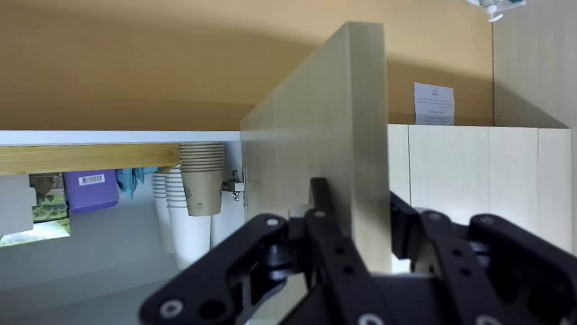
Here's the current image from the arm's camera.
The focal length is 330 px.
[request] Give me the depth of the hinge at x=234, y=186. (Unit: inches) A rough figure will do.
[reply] approximately 21 inches
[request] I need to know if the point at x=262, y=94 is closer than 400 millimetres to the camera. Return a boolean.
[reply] false
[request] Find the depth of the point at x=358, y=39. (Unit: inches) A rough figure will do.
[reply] approximately 5 inches
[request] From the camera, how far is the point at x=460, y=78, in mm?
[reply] approximately 1585 millimetres
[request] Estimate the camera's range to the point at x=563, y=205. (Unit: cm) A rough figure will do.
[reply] approximately 152 centimetres
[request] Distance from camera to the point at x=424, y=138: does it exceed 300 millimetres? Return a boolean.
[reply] true
